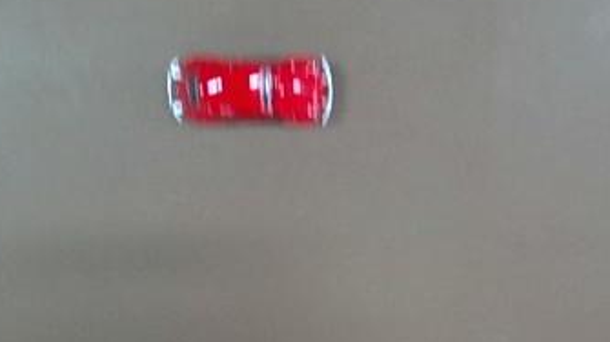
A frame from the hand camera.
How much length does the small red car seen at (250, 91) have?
close to 4.8 inches

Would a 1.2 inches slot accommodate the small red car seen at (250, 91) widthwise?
Nope.

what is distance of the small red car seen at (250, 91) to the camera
Around 19.2 inches.

